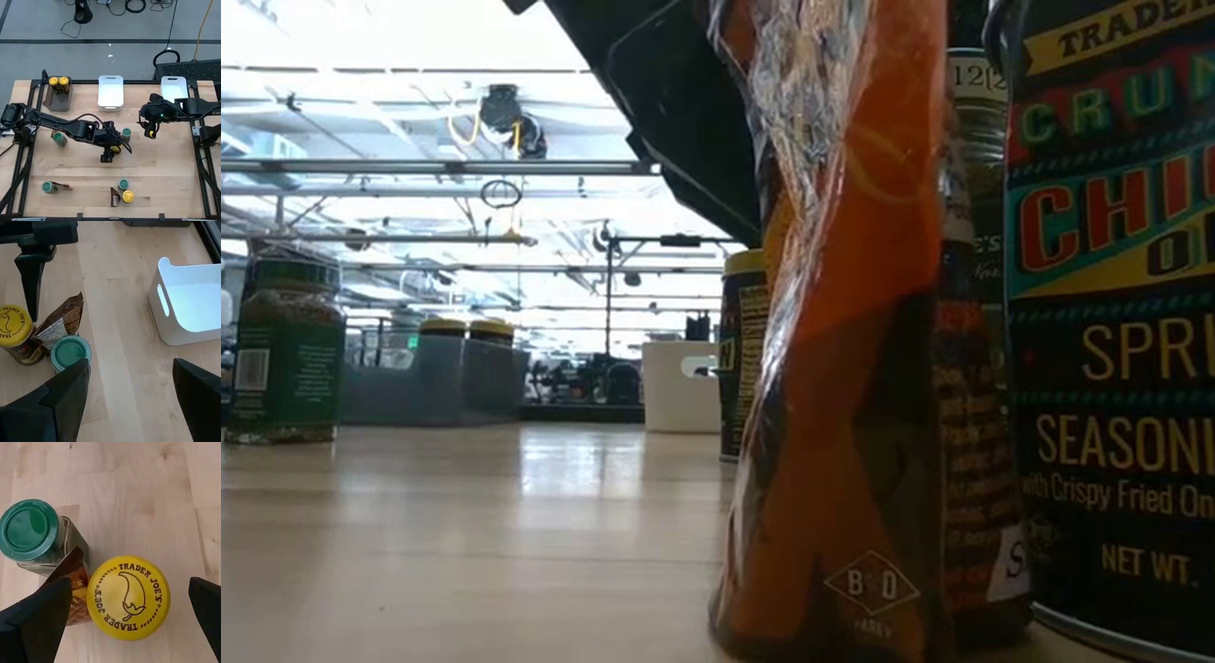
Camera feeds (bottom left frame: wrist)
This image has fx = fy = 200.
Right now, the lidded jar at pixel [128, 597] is 0.5 cm from the gripper tips.
